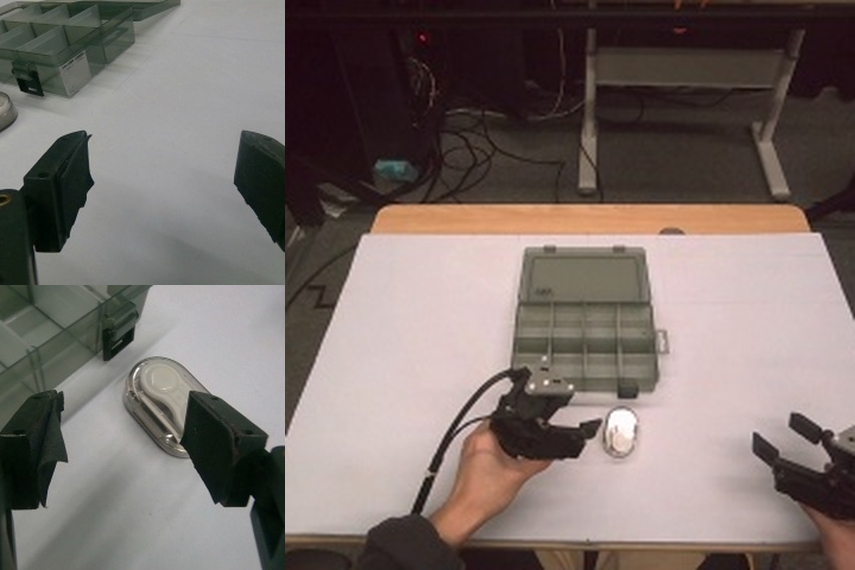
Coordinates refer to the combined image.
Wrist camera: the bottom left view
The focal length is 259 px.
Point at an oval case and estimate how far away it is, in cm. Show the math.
Pixel: (159, 401)
Endpoints: (145, 428), (193, 379)
Apparent size = sqrt((193 - 145)^2 + (428 - 379)^2) = 69 px
Actual size: about 4.1 cm
Depth = focal length * actual size / apparent size = 259 * 4.1 / 69 = 15.4 cm
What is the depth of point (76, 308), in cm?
15.2
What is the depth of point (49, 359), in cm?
12.9
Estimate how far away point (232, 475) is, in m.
0.079
